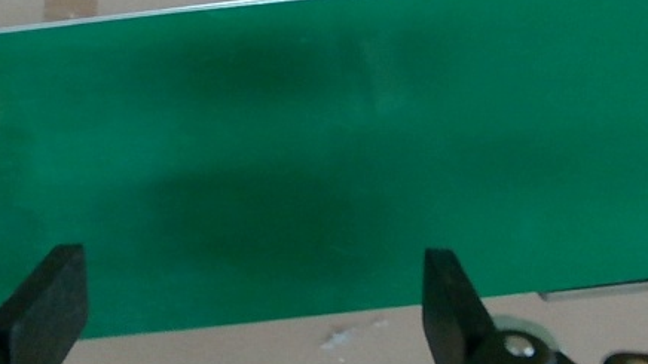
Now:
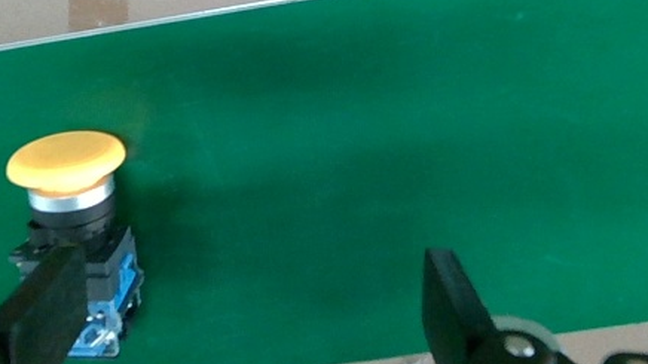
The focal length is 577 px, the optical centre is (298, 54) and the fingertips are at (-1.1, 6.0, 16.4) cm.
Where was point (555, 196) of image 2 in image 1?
[453, 184]
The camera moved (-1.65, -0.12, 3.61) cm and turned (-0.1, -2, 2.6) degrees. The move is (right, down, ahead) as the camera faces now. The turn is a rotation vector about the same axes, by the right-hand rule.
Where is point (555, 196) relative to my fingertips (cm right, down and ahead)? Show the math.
Same point in image 1: (453, 184)
Lens distortion: small
With the camera's turn undone = (453, 184) rotated by (0.1, 2, -2.6) degrees = (481, 177)
Parallax in x = 481 − 555 = -74 px
Pixels from centre = 481 − 298 = 183 px
Depth = (focal length × move right − pixels from centre × move ahead) ÷ parallax = (577 × (-1.65) − 183 × 3.61) ÷ (-74) = (-952.05 − 660.63) ÷ (-74) = -1612.68 ÷ (-74) = 21.8 cm
Right of the camera = (x − centre x) × depth ÷ focal length = (555 − 298) × 21.8 ÷ 577 = 9.7 cm
Down from the camera = (y − centre y) × depth ÷ focal length = (196 − 54) × 21.8 ÷ 577 = 5.4 cm
Offset = (right, down, depth) − fingertips = (9.7, 5.4, 21.8) − (-1.1, 6.0, 16.4) = (10.8, -0.6, 5.4) cm
If I closed now, would that point be between the fingertips? no
